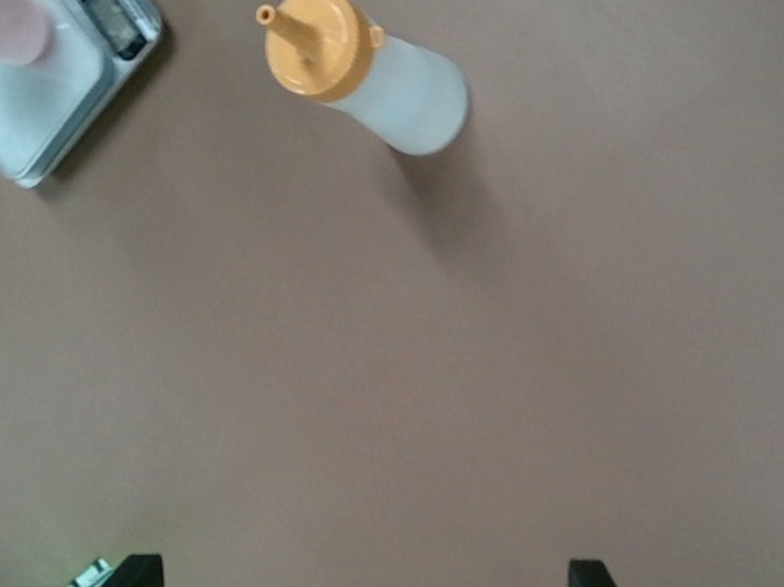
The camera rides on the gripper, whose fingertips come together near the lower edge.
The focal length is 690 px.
Teleop check — nudging the hand 20 inches forward, would it still be short of the orange cap? Answer: no
What's the left-right and up-down distance between where the gripper is pointing and the orange cap? A rough figure will do. Write numbers in words. Answer: left one inch; up seven inches
